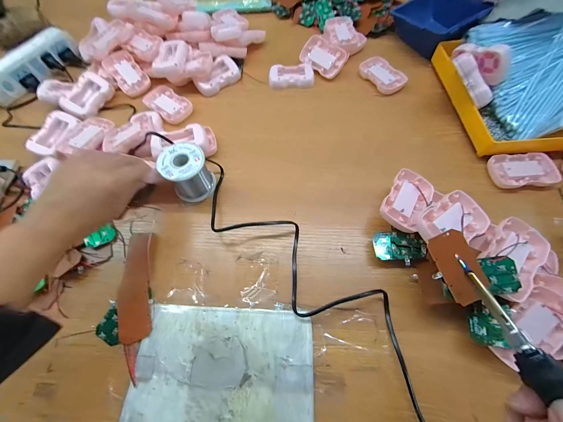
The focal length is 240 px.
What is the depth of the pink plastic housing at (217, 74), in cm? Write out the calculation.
Endpoints: (198, 90), (235, 63)
Actual size ≈ 8.9 cm
Apparent size = √((235 - 198)² + (90 - 63)²) = 46 px
Distance from the camera = focal length × actual size / apparent size = 240 × 8.9 / 46 = 46.4 cm
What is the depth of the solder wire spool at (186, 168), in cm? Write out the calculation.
Endpoints: (165, 147), (208, 197)
Actual size ≈ 9.5 cm
Apparent size = √((208 - 165)² + (197 - 147)²) = 66 px
Distance from the camera = focal length × actual size / apparent size = 240 × 9.5 / 66 = 34.5 cm
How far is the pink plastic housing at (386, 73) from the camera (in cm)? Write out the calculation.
Endpoints: (365, 60), (399, 90)
Actual size ≈ 8.8 cm
Apparent size = √((399 - 365)² + (90 - 60)²) = 45 px
Distance from the camera = focal length × actual size / apparent size = 240 × 8.8 / 45 = 46.9 cm
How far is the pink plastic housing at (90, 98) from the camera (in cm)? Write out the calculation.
Endpoints: (103, 78), (70, 114)
Actual size ≈ 8.9 cm
Apparent size = √((103 - 70)² + (114 - 78)²) = 49 px
Distance from the camera = focal length × actual size / apparent size = 240 × 8.9 / 49 = 43.6 cm
